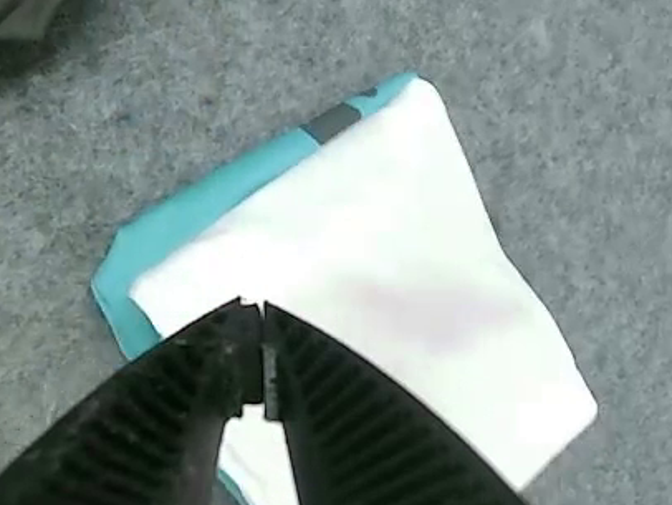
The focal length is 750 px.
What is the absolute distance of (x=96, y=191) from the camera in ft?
0.85

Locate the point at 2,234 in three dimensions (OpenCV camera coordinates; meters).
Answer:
(-0.111, -0.006, 0.247)

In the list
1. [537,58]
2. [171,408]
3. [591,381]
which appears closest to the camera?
[171,408]

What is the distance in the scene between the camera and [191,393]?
11.0 cm

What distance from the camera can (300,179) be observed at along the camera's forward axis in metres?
0.26

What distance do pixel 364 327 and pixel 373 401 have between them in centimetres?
15.7

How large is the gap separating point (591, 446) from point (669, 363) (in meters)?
0.06

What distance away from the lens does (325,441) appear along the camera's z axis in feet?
0.33

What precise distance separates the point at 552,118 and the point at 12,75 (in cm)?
22.9

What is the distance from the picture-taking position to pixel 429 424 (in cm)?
10.3

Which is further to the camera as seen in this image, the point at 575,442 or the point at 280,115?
the point at 575,442

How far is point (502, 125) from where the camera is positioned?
0.33m

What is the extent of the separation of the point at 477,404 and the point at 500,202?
0.316 ft

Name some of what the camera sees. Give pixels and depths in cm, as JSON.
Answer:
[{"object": "teal shirt", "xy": [168, 224], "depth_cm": 25.9}, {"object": "folded white shirt", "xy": [376, 282], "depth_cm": 26.5}]

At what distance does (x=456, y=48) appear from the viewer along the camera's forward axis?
12.33 inches

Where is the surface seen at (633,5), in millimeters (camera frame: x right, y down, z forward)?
(138, -115, 352)

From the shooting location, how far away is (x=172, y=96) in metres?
0.26
